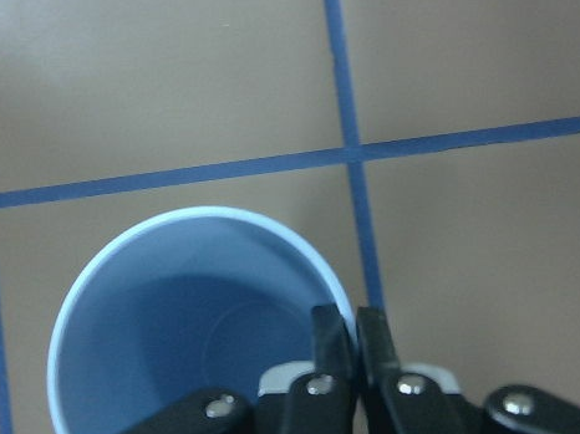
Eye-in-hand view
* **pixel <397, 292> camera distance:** 13.3 inches.
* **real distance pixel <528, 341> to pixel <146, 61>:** 11.1 inches.
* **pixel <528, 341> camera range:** 12.8 inches.
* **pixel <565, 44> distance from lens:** 13.0 inches.
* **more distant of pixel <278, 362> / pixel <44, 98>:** Pixel <44, 98>.
